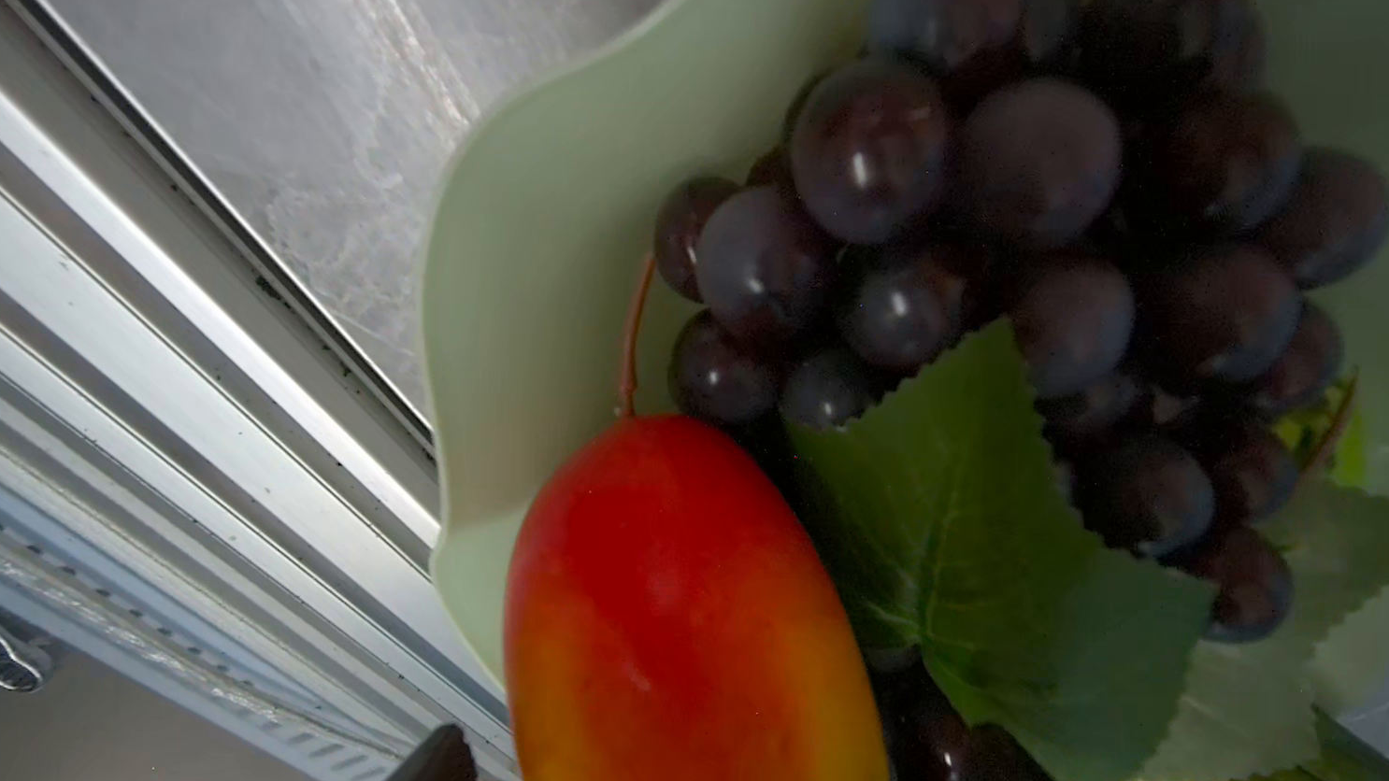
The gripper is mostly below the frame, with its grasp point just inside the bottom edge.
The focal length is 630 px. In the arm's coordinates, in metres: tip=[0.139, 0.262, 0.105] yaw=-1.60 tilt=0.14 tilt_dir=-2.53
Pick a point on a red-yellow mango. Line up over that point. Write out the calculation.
Red-yellow mango: pixel (697, 679)
Spot straight below the gripper: (704, 396)
Gap right in the picture ≈ -0.005 m
Gap up in the picture ≈ 0.029 m (measured parallel to the ground, though from here the point appears below the landing spot)
Picture right, in the arm's axes = (cos(yaw), sin(yaw)) = (cos(-1.60), sin(-1.60)) = (-0.029, -1.000)
Picture up, in the arm's axes = (-sin(yaw), cos(yaw)) = (1.000, -0.029)
Move = gap right × picture right + gap up × picture up = -0.005 × (-0.029, -1.000) + 0.029 × (1.000, -0.029) = (0.029, 0.004) m
Target = tip + move = (0.139, 0.262) + (0.029, 0.004) = (0.168, 0.266) m
Distance to move = √(0.029² + 0.004²) = 0.029 m
Lined up before moving (within 0.02 m)? 0.029 ≥ 0.02, so no
